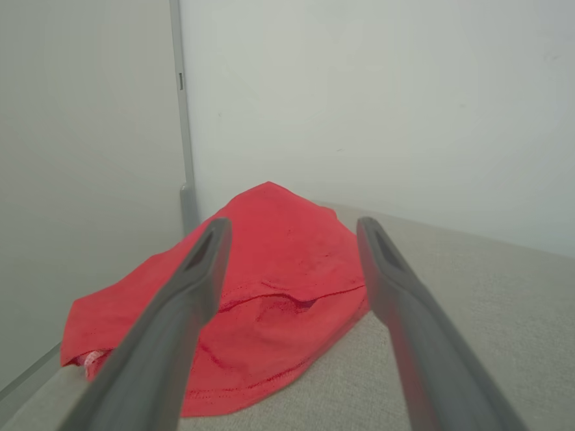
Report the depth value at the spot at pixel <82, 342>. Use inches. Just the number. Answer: 10.3
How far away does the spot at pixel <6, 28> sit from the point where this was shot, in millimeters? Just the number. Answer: 420
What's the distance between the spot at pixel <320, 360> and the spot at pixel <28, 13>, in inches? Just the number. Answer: 23.2
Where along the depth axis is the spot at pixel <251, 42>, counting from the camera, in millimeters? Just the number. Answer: 635
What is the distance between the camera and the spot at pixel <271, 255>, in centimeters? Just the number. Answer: 31.7
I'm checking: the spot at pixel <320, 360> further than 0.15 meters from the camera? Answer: Yep.
